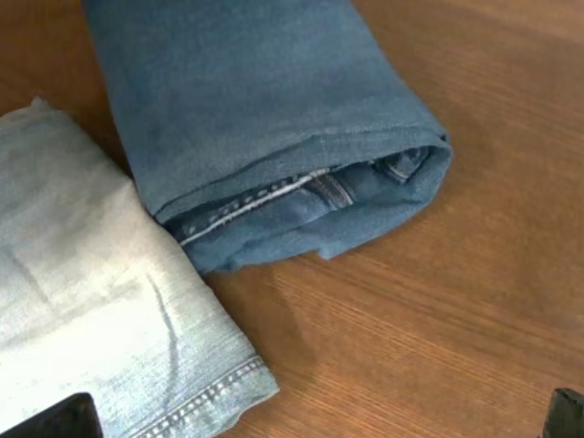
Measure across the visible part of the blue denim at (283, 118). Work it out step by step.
Physical size: about 19.3 cm
Edge pixels: (122, 138), (421, 102)
Size in pixels = sqrt((421 - 122)^2 + (138 - 102)^2) = 301 px
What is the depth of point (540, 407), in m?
0.275
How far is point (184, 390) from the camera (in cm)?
24.3
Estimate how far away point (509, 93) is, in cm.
36.0
